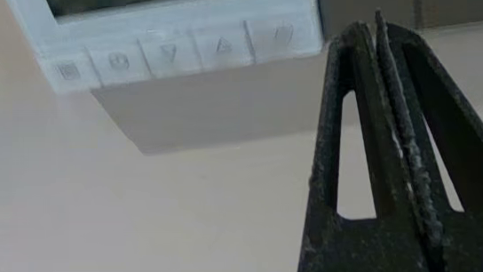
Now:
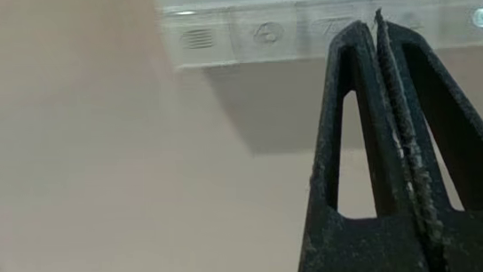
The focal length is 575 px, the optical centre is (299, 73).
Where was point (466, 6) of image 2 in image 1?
[266, 29]
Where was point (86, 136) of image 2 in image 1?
[9, 153]
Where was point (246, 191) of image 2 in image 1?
[146, 187]
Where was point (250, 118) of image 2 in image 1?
[136, 127]
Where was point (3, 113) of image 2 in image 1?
out of view
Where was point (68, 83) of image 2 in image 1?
out of view
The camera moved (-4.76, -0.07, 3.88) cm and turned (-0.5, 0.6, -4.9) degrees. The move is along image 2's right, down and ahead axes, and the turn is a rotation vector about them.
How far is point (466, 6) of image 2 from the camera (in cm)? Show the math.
Same point in image 1: (266, 29)
Lens distortion: small
Without the rotation = (266, 29) rotated by (0.5, -0.6, 4.9) degrees = (264, 21)
Shift in x = 264 - 466 = -202 px
Pixels from centre = 264 - 299 = -35 px
Depth = (focal length * move right - pixels from centre * move ahead) / shift = (575 * (-4.76) - (-35) * 3.88) / (-202) = (-2737 - (-135.8)) / (-202) = -2601.2 / (-202) = 12.9 cm
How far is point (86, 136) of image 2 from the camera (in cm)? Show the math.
Same point in image 1: (9, 153)
Lens distortion: small
Without the rotation = (9, 153) rotated by (0.5, -0.6, 4.9) degrees = (-4, 123)
Shift in x = -4 - 86 = -90 px
Pixels from centre = -4 - 299 = -303 px
Depth = (focal length * move right - pixels from centre * move ahead) / shift = (575 * (-4.76) - (-303) * 3.88) / (-90) = (-2737 - (-1175.64)) / (-90) = -1561.36 / (-90) = 17.3 cm
